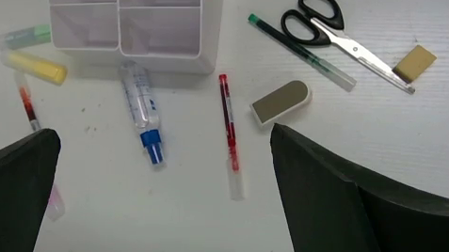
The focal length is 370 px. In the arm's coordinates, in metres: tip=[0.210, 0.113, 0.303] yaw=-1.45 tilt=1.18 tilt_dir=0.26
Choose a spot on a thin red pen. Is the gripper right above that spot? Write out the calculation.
Thin red pen: pixel (236, 188)
Where the gripper would land: (258, 173)
Error right in the picture ≈ -0.024 m
Error up in the picture ≈ -0.016 m
Picture right, in the arm's axes = (cos(yaw), sin(yaw)) = (cos(-1.45), sin(-1.45)) = (0.121, -0.993)
Picture up, in the arm's axes = (-sin(yaw), cos(yaw)) = (0.993, 0.121)
Move = error right * picture right + error up * picture up = -0.024 * (0.121, -0.993) + (-0.016) * (0.993, 0.121) = (-0.019, 0.022) m
Goal = tip + move = (0.210, 0.113) + (-0.019, 0.022) = (0.191, 0.135) m
Distance to move = sqrt((-0.019)^2 + 0.022^2) = 0.029 m
Lined up (within 0.02 m)? 0.029 >= 0.02, so no
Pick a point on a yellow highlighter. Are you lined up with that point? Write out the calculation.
Yellow highlighter: pixel (27, 63)
Where the gripper would land: (258, 173)
Error right in the picture ≈ -0.309 m
Error up in the picture ≈ 0.159 m
Picture right, in the arm's axes = (cos(yaw), sin(yaw)) = (cos(-1.45), sin(-1.45)) = (0.121, -0.993)
Picture up, in the arm's axes = (-sin(yaw), cos(yaw)) = (0.993, 0.121)
Move = error right * picture right + error up * picture up = -0.309 * (0.121, -0.993) + 0.159 * (0.993, 0.121) = (0.120, 0.326) m
Goal = tip + move = (0.210, 0.113) + (0.120, 0.326) = (0.330, 0.439) m
Distance to move = sqrt(0.120^2 + 0.326^2) = 0.347 m
Lined up (within 0.02 m)? 0.347 >= 0.02, so no
